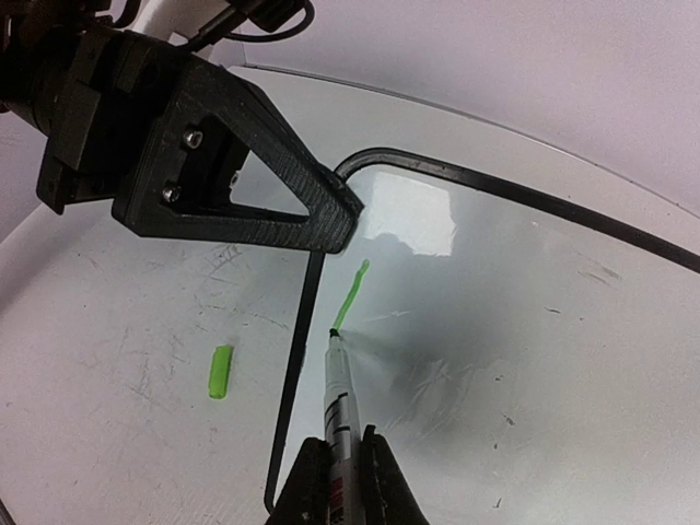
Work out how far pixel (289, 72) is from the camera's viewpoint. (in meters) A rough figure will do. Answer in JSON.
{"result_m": 0.69}
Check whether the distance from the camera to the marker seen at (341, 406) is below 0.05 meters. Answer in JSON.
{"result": false}
